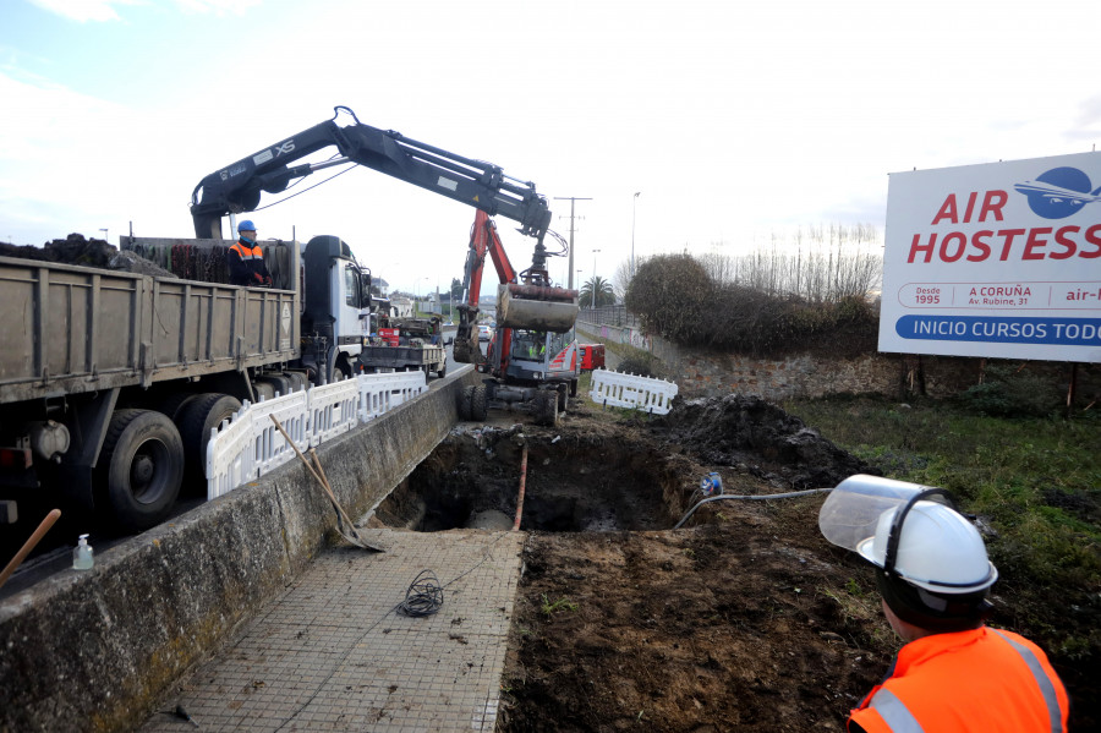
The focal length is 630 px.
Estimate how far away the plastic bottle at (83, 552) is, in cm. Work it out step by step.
Opposite edges: (83, 534), (83, 570)
True size ≈ 15.7 cm
Size in the image = 570 − 534 = 36 px
Depth = focal length × true size / size in the image = 630 × 15.7 / 36 = 274.8 cm
